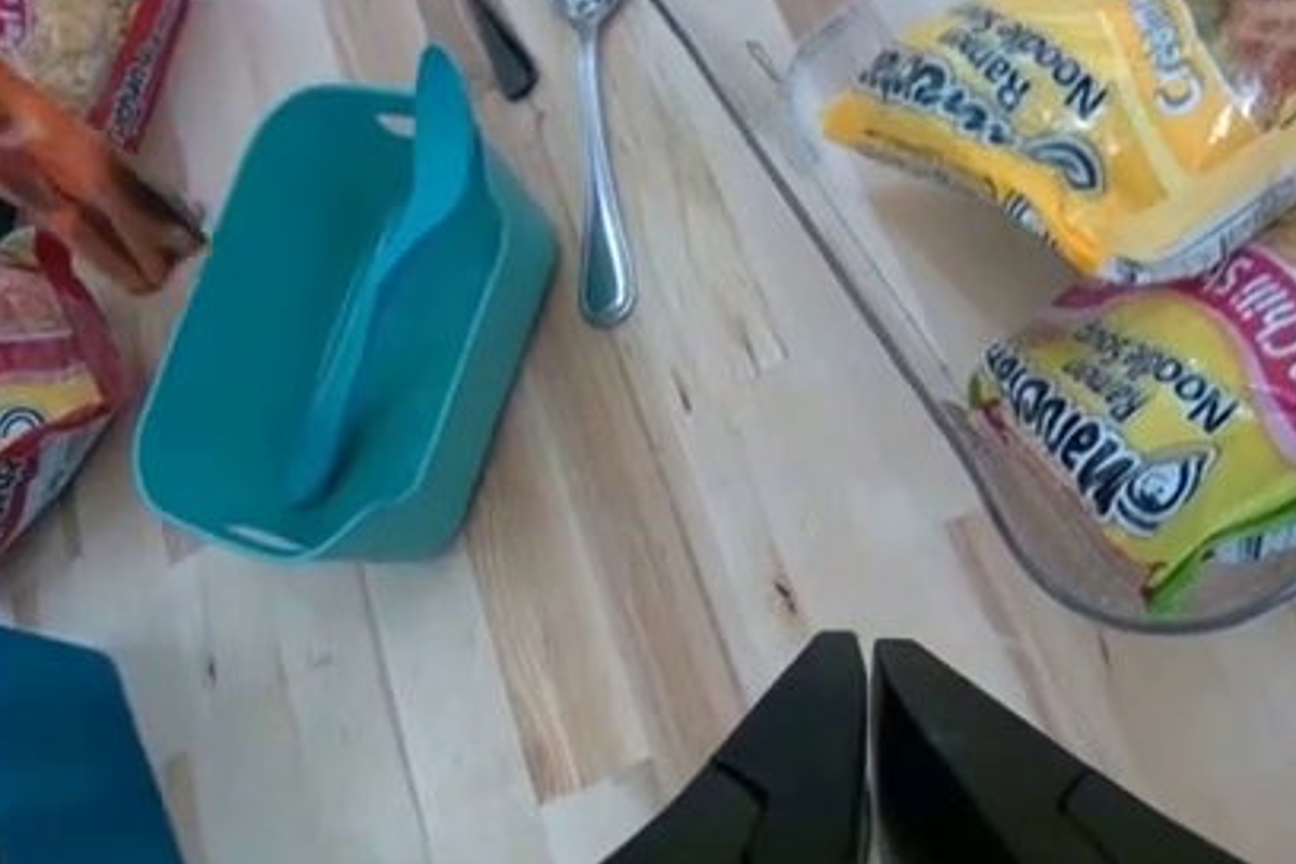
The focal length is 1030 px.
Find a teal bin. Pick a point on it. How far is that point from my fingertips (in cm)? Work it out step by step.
Where the fingertips would meet: at (871, 676), depth: about 10.9 cm
Teal bin: at (322, 182), depth: about 37.0 cm
Ahead = object depth - fingertip depth = 37.0 - 10.9 = 26.1 cm
Right of the fingertips: about -17.3 cm
Down from the fingertips: about -13.4 cm
Straight-line distance = sqrt(ahead^2 + right^2 + down^2) = sqrt(26.1^2 + (-17.3)^2 + (-13.4)^2) = 34.1 cm
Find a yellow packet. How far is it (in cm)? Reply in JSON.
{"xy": [1135, 96], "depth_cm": 22.1}
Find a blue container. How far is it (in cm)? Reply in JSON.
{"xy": [27, 687], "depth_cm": 36.4}
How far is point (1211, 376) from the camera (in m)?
0.205
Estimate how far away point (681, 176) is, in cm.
36.0
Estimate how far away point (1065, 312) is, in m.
0.272
